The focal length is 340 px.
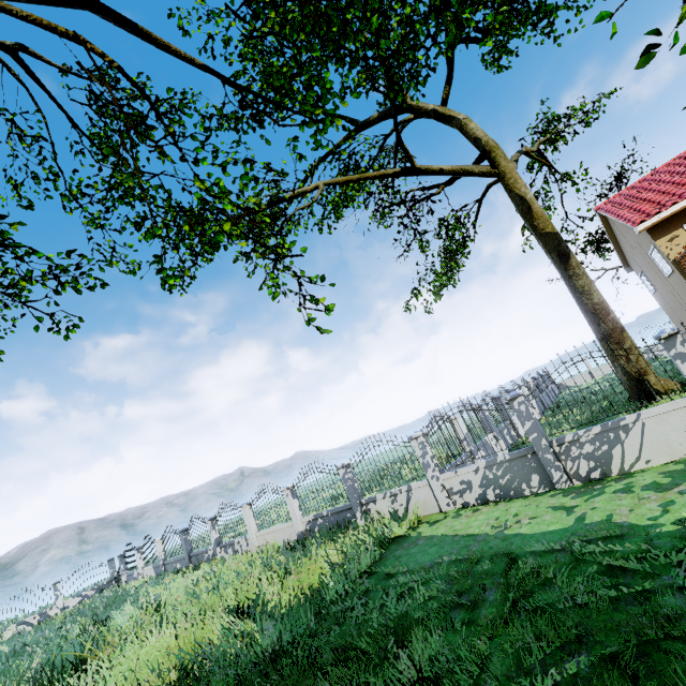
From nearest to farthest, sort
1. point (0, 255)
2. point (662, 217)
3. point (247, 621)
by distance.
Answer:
point (247, 621) → point (0, 255) → point (662, 217)

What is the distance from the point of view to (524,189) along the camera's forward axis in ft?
51.5

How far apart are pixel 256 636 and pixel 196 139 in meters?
10.9

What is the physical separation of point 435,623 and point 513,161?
2070 centimetres

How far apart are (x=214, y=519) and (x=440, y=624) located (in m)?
15.7

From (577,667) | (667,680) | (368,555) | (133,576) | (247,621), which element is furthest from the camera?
(133,576)

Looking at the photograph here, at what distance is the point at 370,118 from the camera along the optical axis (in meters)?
21.6

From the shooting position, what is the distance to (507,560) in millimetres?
5605

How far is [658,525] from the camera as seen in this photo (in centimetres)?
479

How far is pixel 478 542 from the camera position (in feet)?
22.1

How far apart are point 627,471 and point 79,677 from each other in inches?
482

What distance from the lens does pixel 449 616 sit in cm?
473

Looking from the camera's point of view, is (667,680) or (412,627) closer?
(667,680)

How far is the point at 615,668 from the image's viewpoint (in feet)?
9.10

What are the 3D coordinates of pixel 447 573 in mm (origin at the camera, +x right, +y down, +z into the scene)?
(1700, 3757, 5578)

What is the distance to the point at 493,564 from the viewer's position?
18.5ft

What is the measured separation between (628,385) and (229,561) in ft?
59.8

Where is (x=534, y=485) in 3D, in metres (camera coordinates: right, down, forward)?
(4.79, 3.56, 8.59)

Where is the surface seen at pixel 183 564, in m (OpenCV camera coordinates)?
(-8.88, 12.34, 19.12)

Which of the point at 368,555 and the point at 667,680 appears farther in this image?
the point at 368,555

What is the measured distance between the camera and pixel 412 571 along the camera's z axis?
6.72 metres

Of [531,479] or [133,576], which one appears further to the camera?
[133,576]

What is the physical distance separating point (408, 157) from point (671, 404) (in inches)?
603
